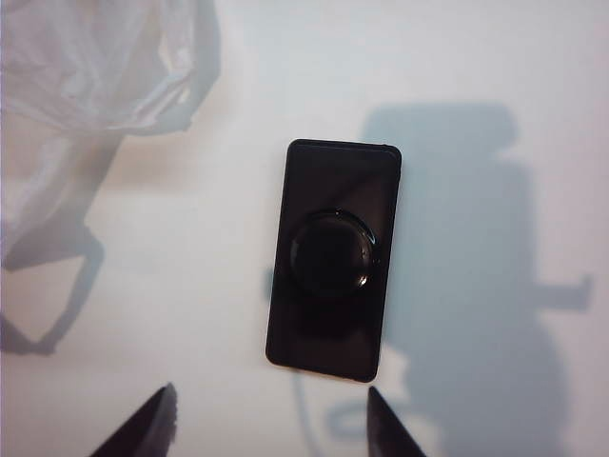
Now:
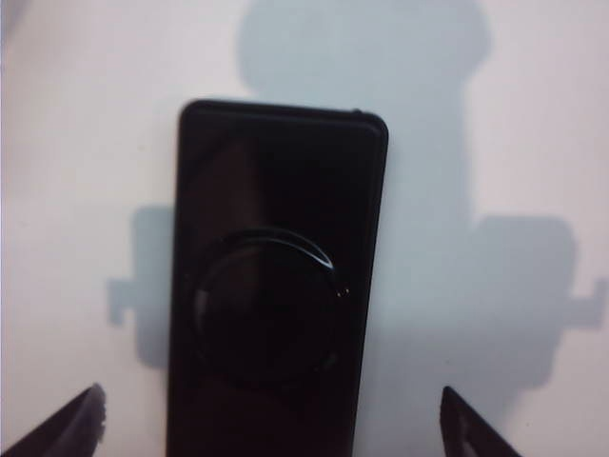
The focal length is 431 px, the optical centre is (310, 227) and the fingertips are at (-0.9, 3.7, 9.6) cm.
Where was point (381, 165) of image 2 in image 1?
[396, 173]
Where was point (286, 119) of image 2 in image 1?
[345, 148]
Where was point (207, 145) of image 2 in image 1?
[302, 162]
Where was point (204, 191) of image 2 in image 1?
[299, 187]
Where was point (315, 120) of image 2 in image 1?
[361, 149]
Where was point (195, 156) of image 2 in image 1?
[295, 170]
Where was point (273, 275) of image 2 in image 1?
[333, 234]
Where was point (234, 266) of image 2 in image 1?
[313, 229]
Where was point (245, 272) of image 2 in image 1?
[318, 232]
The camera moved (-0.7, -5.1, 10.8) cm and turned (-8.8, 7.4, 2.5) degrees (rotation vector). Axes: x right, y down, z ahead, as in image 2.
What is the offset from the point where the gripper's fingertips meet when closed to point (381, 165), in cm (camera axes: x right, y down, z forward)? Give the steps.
In image 1: (396, 173)
Lens distortion: small
Corrected for the turn = (396, 173) rotated by (8.8, -7.4, -2.5) degrees = (337, 103)
Disparity in y = 103 - 165 = -62 px
Pixels from centre = 103 - 227 = -124 px
Depth = (focal length × move down - pixels from centre × move ahead) / disparity = (431 × (-5.1) - (-124) × 10.8) / (-62) = (-2198.1 - (-1339.2)) / (-62) = -858.9 / (-62) = 13.9 cm
Right of the camera = (x - centre x) × depth / focal length = (381 - 310) × 13.9 / 431 = 2.3 cm
Down from the camera = (y - centre y) × depth / focal length = (165 - 227) × 13.9 / 431 = -2.0 cm
From the fingertips = (right, down, depth) - fingertips = (2.3, -2.0, 13.9) - (-0.9, 3.7, 9.6) = (3.2, -5.7, 4.3) cm
If I closed now, would that point be between the fingertips? no
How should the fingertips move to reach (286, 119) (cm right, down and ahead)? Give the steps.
In image 1: (345, 148)
Lens distortion: small
Corrected for the turn = (345, 148) rotated by (8.8, -7.4, -2.5) degrees = (284, 77)
Disparity in y = 77 - 119 = -42 px
Pixels from centre = 77 - 227 = -150 px
Depth = (focal length × move down - pixels from centre × move ahead) / disparity = (431 × (-5.1) - (-150) × 10.8) / (-42) = (-2198.1 - (-1620)) / (-42) = -578.1 / (-42) = 13.8 cm
Right of the camera = (x - centre x) × depth / focal length = (286 - 310) × 13.8 / 431 = -0.8 cm
Down from the camera = (y - centre y) × depth / focal length = (119 - 227) × 13.8 / 431 = -3.5 cm
From the fingertips = (right, down, depth) - fingertips = (-0.8, -3.5, 13.8) - (-0.9, 3.7, 9.6) = (0.1, -7.2, 4.2) cm
If I closed now, would that point be between the fingertips? no
